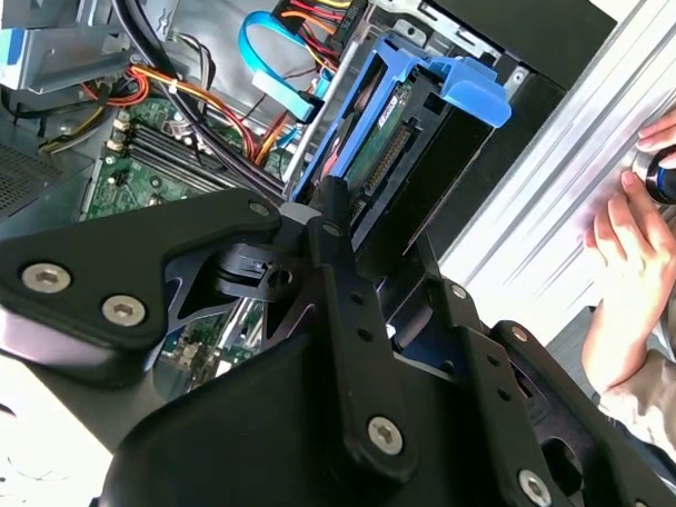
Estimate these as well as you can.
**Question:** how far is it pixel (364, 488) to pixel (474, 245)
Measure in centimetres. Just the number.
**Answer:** 42.2

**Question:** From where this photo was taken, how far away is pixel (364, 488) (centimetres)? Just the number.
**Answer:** 6.1

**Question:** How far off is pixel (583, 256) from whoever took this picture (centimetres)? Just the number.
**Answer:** 46.2

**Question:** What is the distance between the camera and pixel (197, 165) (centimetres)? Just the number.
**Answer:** 39.2

